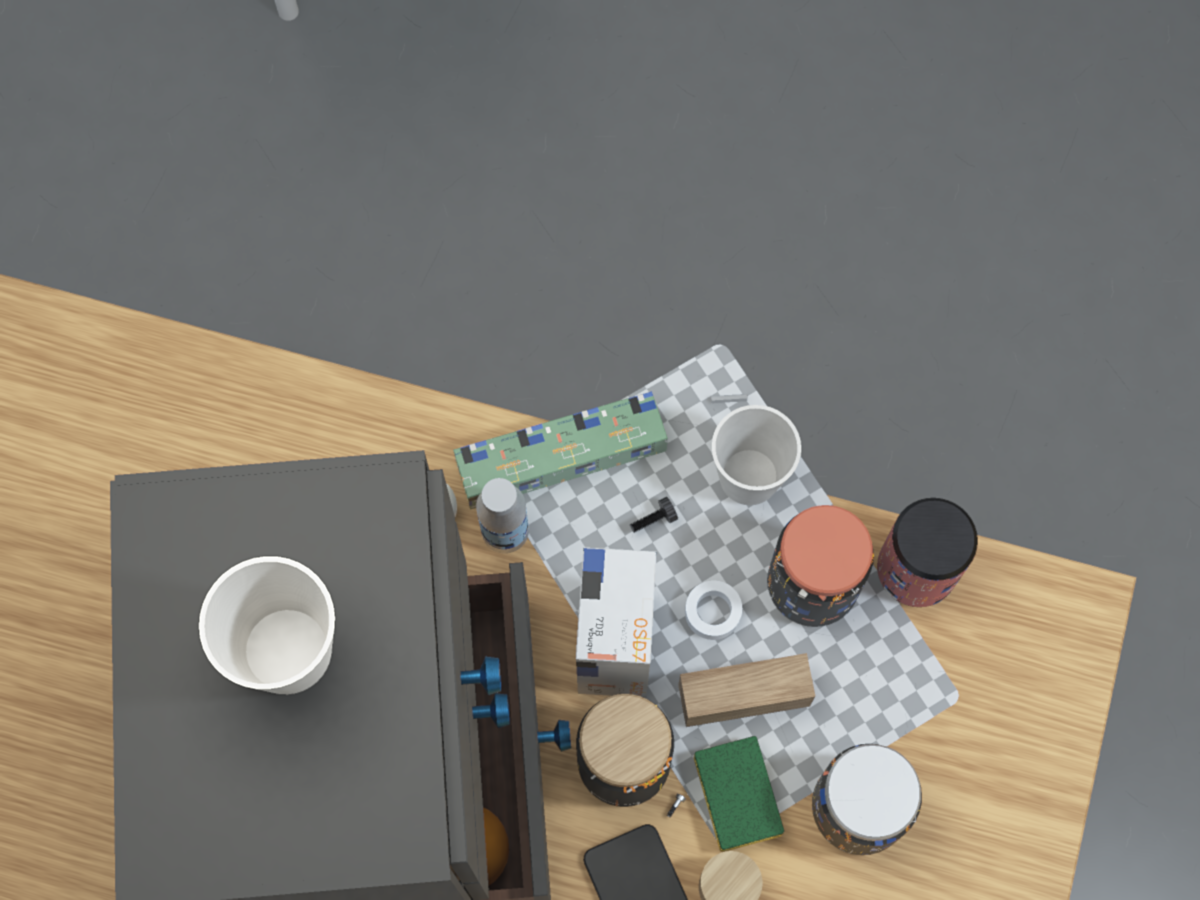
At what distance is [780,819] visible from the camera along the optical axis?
5.824ft

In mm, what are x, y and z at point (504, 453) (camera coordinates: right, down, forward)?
(-87, 3, 1857)

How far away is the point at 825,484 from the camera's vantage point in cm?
263.1

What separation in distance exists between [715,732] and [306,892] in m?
0.553

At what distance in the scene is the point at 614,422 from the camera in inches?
73.47

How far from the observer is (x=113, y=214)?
2744 millimetres

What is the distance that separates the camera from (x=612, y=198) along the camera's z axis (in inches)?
108.30

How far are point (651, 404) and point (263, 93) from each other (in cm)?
114.6

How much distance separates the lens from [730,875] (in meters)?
1.742

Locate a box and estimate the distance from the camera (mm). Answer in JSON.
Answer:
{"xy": [565, 447], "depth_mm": 1859}

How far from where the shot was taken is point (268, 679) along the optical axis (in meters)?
1.396

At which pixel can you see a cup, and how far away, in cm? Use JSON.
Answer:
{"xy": [269, 625], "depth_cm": 140.7}

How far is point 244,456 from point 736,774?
54.0 cm

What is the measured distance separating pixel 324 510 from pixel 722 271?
136.1cm

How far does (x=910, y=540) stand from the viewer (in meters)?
1.761

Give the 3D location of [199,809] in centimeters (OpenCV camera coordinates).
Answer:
(-26.9, 24.1, 137.4)

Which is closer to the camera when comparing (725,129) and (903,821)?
(903,821)

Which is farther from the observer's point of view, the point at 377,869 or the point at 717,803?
the point at 717,803

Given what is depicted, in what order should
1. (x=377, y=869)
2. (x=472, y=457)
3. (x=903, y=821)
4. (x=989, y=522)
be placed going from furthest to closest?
(x=989, y=522), (x=472, y=457), (x=903, y=821), (x=377, y=869)
